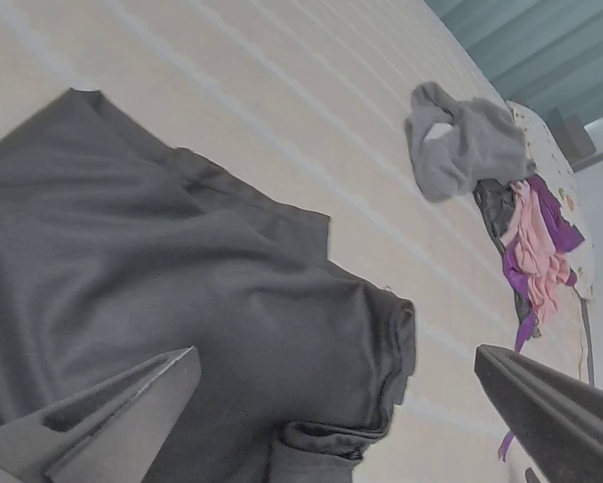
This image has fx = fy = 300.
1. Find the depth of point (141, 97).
Approx. 19.3 cm.
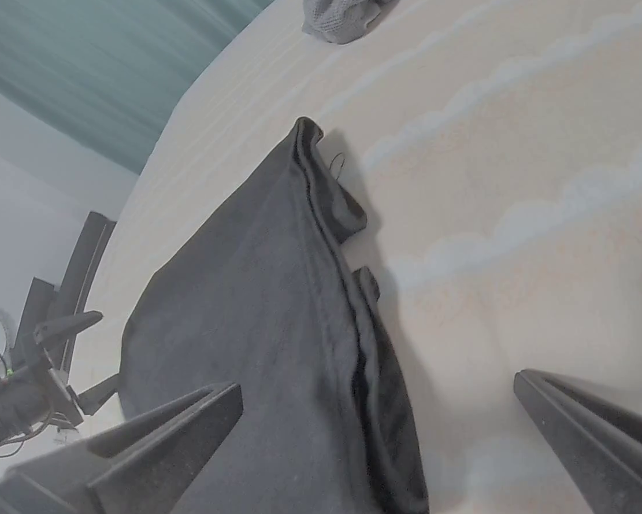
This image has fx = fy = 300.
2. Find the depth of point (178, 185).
Approx. 47.0 cm.
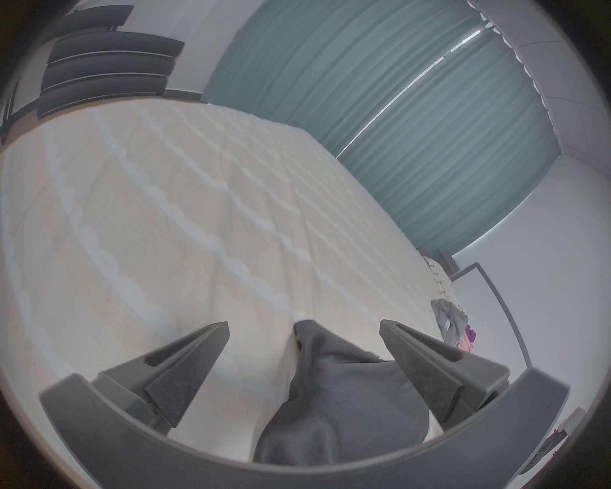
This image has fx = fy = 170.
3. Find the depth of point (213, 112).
Approx. 29.4 cm.
